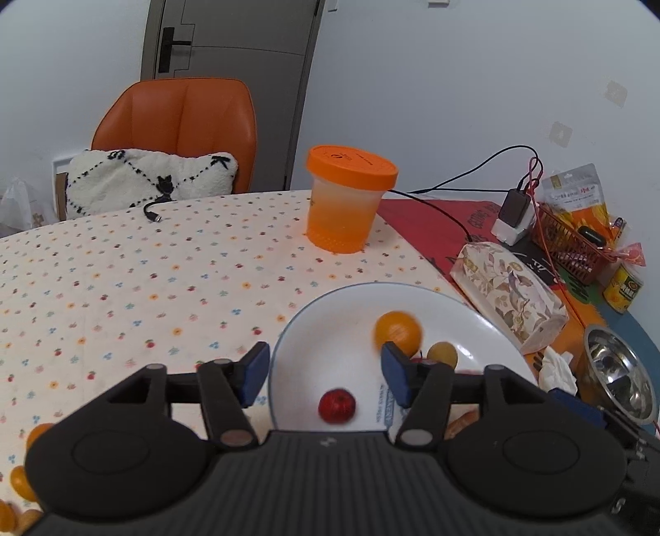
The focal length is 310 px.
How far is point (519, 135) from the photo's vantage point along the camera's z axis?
2.056 feet

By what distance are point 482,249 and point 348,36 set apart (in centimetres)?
130.4

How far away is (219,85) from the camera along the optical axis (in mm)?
672

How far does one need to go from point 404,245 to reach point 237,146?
0.51m

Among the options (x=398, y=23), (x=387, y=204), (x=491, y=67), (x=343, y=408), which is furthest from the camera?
(x=398, y=23)

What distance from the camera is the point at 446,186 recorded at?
34.65 inches

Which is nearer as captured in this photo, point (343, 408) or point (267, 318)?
point (343, 408)

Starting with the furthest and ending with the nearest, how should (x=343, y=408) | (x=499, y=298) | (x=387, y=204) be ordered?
(x=387, y=204) > (x=499, y=298) > (x=343, y=408)

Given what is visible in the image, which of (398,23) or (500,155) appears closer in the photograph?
(500,155)

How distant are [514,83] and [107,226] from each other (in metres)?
0.94

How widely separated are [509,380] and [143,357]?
23.0cm

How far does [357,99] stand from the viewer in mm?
1150

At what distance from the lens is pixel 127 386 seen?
0.07 m

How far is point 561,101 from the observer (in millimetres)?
489

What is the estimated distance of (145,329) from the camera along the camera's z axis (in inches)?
8.53

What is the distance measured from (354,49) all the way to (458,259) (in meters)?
1.22

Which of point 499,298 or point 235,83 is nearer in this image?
point 499,298

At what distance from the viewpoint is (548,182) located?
54.1 cm

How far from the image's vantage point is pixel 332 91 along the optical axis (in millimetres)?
1282

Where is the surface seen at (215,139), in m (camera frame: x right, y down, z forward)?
(-0.288, -0.353, 0.703)

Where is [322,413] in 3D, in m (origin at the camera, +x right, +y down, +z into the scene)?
(-0.003, 0.087, 0.180)

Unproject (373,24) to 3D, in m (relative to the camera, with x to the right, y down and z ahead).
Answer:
(0.189, -1.038, 0.941)

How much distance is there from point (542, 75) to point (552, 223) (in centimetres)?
40.6
